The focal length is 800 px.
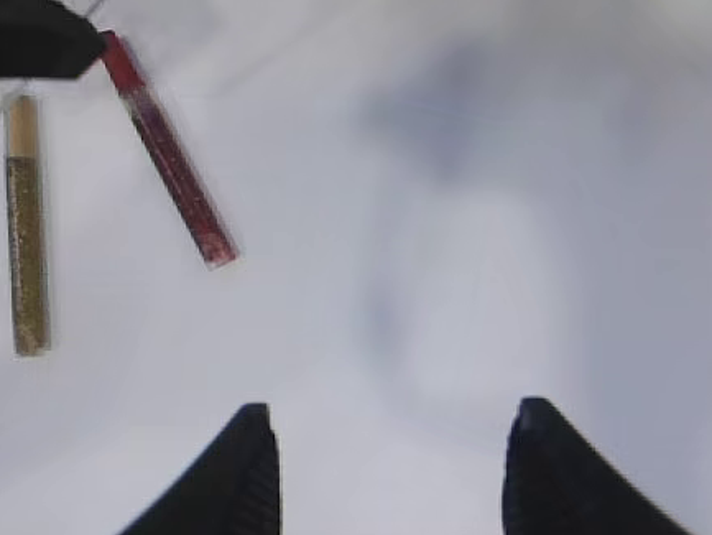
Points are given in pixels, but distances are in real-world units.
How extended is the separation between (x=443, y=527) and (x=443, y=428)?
45 mm

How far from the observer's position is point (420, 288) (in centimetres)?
38.1

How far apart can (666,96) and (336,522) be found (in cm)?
25.0

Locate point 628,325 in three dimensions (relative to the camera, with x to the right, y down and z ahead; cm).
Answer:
(12.4, 2.6, 36.3)

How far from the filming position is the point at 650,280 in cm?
36.2

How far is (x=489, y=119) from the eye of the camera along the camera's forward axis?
37.8 cm

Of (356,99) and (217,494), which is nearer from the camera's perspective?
(217,494)

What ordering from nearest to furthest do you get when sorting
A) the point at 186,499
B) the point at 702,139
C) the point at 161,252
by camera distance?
1. the point at 186,499
2. the point at 702,139
3. the point at 161,252

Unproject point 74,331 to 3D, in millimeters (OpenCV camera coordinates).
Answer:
(-139, 32, 410)

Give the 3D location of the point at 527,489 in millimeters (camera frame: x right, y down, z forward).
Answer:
(22, 28, 103)

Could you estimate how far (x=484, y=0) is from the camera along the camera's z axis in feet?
1.25

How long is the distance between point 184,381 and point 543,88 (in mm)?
222

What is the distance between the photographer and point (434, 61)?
0.38 m

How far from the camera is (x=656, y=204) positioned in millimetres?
363

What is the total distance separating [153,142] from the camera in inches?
15.58

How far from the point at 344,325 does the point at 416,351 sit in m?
0.04

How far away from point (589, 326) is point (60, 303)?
259 millimetres

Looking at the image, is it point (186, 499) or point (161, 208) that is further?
point (161, 208)

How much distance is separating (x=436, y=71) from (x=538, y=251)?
0.10m

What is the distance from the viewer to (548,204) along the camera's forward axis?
1.218 ft

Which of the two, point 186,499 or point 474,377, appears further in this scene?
point 474,377

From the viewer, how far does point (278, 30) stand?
398 millimetres

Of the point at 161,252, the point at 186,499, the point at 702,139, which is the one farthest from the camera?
the point at 161,252
